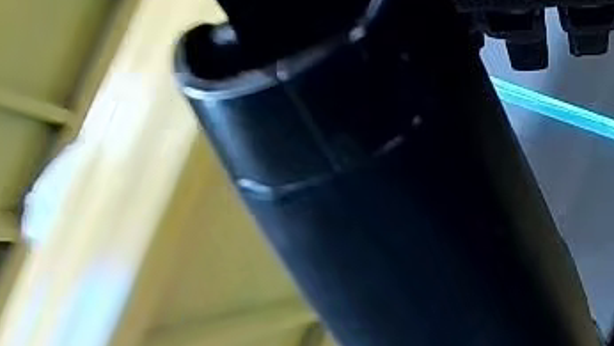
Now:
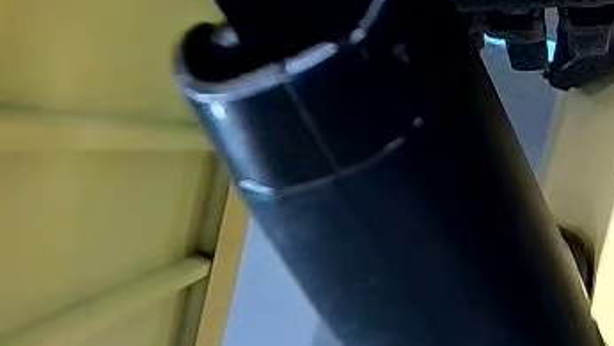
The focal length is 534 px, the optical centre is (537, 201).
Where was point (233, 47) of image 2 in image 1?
on the gripper
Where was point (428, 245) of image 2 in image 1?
on the gripper
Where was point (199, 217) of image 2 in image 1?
hidden
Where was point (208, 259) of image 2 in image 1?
hidden
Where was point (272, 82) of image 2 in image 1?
on the gripper
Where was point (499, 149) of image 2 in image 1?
on the gripper
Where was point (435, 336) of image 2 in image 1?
on the gripper
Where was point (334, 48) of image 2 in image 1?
on the gripper
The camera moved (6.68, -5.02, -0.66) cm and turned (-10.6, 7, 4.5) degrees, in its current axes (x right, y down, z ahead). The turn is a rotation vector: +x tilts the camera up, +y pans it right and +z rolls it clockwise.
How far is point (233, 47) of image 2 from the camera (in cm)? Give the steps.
Same point in image 1: it moves with the camera, so can't triangulate
Depth by eye ≈ 5.2 cm
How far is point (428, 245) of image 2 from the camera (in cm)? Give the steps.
Same point in image 1: it moves with the camera, so can't triangulate
Depth by eye ≈ 5.8 cm
